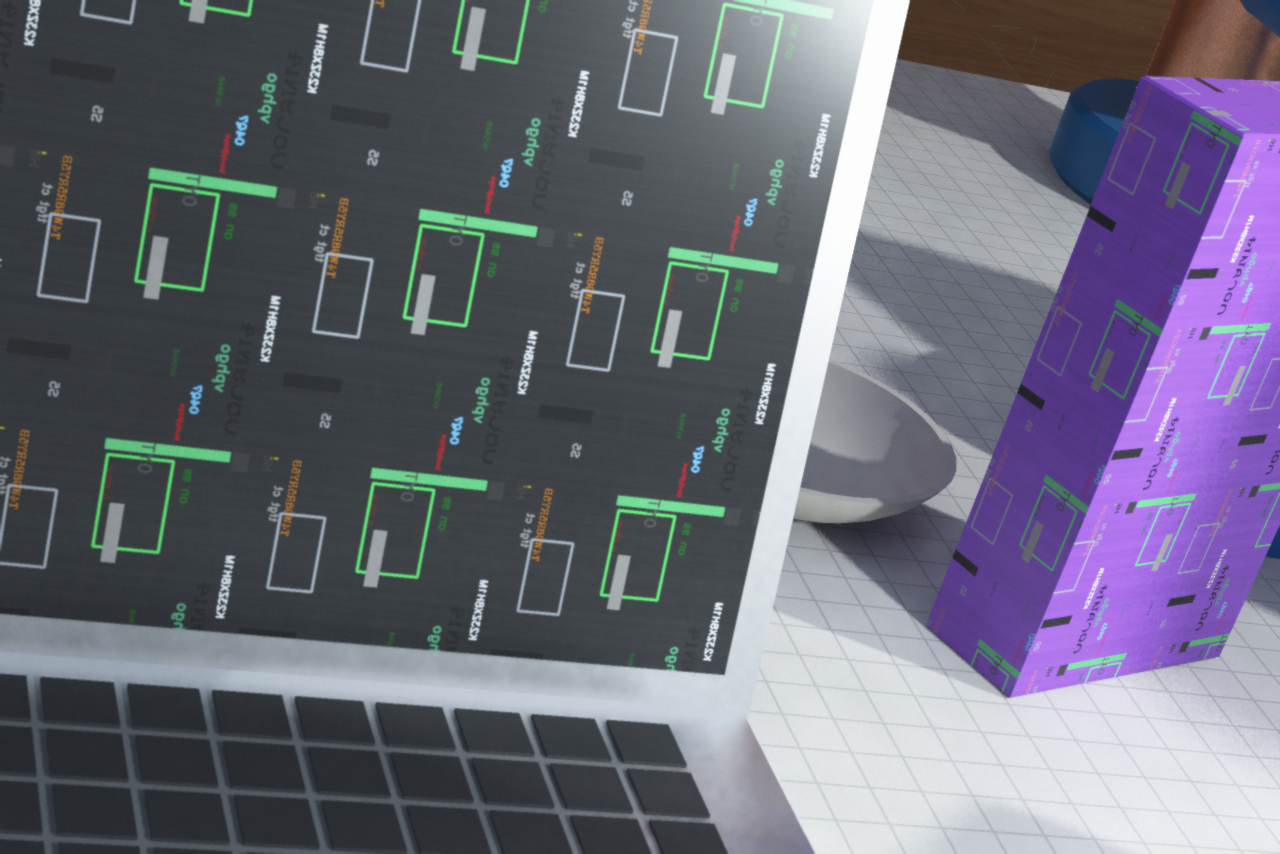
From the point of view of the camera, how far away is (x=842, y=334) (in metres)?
0.875

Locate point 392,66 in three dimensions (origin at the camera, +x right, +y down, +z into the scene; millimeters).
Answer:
(-54, -79, 538)

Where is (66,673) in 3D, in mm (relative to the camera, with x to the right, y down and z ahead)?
(-126, 54, 544)

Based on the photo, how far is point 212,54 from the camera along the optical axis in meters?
0.524

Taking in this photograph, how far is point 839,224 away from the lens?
583mm

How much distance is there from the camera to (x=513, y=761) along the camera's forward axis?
0.561 m

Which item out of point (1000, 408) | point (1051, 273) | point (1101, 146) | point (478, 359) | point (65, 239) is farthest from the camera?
point (1101, 146)

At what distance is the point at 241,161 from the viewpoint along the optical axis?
532 millimetres

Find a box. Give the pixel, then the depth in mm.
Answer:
(1139, 413), 641 mm

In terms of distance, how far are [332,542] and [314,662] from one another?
0.096ft

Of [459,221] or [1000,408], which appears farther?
[1000,408]

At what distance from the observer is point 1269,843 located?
64.9 cm

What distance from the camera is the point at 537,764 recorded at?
563mm

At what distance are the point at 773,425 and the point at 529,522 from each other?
6.4 centimetres

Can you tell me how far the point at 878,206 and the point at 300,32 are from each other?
0.507m

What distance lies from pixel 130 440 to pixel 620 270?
0.384 feet

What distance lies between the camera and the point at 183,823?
508 mm

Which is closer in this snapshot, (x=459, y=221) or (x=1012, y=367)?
(x=459, y=221)
